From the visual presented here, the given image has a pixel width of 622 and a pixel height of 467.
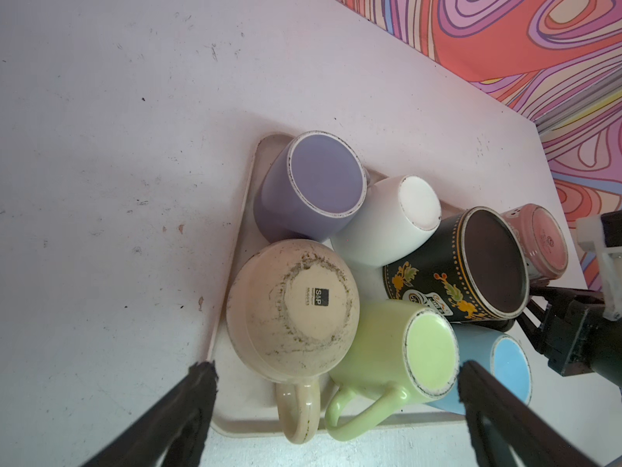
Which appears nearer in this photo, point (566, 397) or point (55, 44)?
point (55, 44)

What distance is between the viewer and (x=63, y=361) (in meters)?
0.20

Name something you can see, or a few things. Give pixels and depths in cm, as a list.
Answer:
- pink mug (540, 241): 26.6 cm

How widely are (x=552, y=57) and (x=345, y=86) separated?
21.38 inches

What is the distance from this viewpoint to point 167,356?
0.707 feet

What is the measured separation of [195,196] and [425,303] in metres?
0.24

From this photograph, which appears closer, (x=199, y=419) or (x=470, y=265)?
(x=199, y=419)

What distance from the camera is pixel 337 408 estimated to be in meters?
0.23

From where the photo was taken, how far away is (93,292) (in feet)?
0.69

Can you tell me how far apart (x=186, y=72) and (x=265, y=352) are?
0.28 meters

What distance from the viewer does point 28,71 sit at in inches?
9.22

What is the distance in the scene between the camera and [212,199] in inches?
10.31

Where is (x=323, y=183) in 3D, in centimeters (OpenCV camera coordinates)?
(1.1, -3.8, 20.9)

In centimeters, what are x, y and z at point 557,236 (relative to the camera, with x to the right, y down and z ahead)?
(29.9, 0.4, 28.6)

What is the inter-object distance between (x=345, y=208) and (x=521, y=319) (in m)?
0.24

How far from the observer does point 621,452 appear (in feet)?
1.35

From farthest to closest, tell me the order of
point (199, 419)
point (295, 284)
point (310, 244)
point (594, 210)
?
point (594, 210) → point (310, 244) → point (295, 284) → point (199, 419)

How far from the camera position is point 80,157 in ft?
0.76
